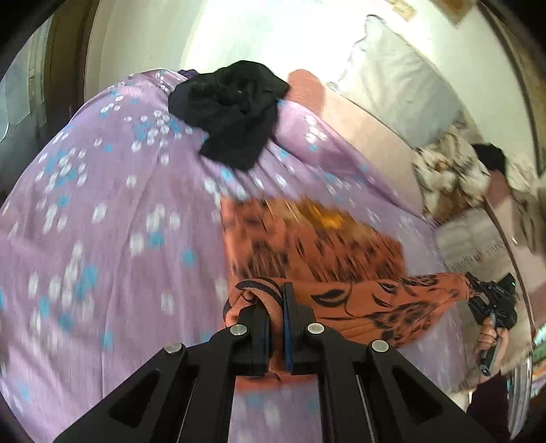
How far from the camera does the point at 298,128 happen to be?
1.662 feet

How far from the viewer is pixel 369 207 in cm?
57.0

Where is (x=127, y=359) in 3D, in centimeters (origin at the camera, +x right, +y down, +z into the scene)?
(-15.8, 13.7, 15.7)

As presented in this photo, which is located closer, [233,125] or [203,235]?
[203,235]

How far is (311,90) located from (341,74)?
17.0 cm

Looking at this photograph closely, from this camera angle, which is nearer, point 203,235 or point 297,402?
point 297,402

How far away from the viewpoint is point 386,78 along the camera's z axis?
18.90 inches

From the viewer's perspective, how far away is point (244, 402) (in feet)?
0.61

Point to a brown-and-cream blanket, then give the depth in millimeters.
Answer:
(447,173), 618 millimeters

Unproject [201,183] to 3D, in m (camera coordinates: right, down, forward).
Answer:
(-0.123, -0.090, 0.344)

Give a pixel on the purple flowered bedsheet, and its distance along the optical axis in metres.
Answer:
(102, 218), 0.228 metres

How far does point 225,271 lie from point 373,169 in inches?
21.36

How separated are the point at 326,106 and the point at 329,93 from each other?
0.221 ft

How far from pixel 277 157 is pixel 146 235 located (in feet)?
1.12

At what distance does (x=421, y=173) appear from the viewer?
0.61 metres

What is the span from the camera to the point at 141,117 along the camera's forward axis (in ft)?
1.15

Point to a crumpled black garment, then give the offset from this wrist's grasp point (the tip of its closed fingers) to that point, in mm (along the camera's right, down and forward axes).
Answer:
(232, 112), offset (-84, -291, 252)

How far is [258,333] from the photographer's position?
79mm

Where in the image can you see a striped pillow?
(478, 238)

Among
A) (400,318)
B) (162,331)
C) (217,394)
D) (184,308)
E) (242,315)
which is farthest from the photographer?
(184,308)

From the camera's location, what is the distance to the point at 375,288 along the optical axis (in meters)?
0.16
